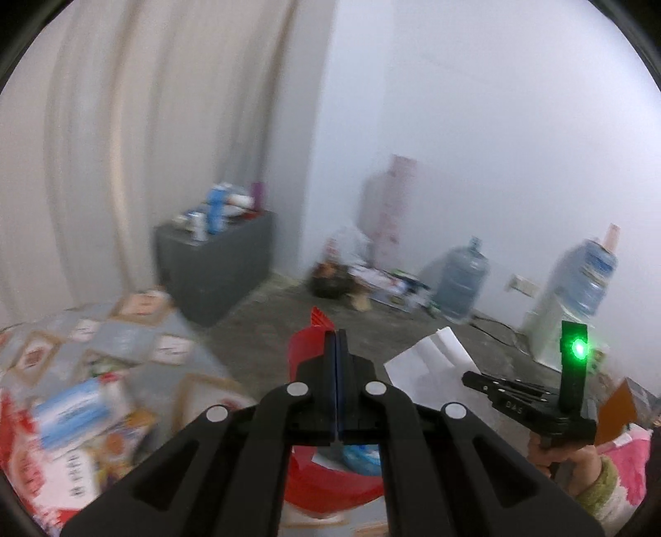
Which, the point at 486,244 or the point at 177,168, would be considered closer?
the point at 177,168

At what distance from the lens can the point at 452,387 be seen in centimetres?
25.6

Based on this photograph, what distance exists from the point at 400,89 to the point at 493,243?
1039mm

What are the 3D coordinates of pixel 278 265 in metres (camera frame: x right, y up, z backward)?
(-0.288, 0.070, -1.402)

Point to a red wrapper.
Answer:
(308, 341)

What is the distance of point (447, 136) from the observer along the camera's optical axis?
1.13 meters

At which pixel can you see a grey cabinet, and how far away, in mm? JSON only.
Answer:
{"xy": [215, 269], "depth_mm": 905}

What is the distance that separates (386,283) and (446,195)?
0.60 meters

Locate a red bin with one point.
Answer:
[331,479]

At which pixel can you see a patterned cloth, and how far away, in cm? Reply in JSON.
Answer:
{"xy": [124, 355], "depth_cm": 27.8}

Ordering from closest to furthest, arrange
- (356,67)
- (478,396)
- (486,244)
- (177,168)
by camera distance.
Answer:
(478,396) < (177,168) < (356,67) < (486,244)

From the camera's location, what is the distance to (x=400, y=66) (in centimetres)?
106.7

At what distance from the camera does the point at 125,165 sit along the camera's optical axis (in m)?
0.62

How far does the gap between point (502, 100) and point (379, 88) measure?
72.4cm

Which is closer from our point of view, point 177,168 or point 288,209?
point 177,168

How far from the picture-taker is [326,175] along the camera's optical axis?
1.21 metres

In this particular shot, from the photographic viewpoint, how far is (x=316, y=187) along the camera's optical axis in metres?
1.19

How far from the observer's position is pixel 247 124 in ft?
3.50

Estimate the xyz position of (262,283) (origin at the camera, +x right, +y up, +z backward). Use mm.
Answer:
(-347, -29, -1291)

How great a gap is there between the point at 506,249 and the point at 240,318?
4.682ft

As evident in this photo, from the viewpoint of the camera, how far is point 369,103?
1.16 m
